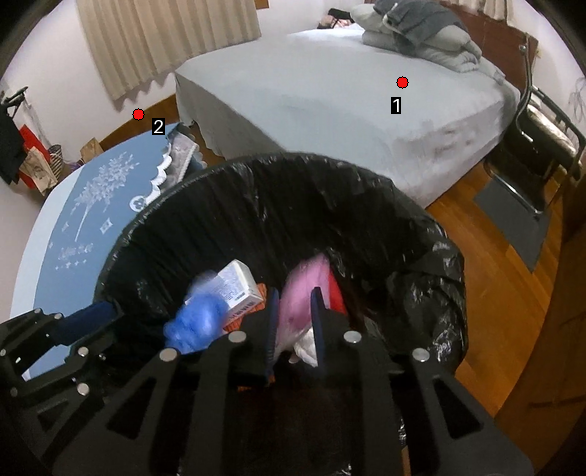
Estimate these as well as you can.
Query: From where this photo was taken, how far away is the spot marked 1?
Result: 497 millimetres
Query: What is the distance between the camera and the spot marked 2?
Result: 1505 millimetres
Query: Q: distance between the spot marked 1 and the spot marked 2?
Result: 2216 millimetres
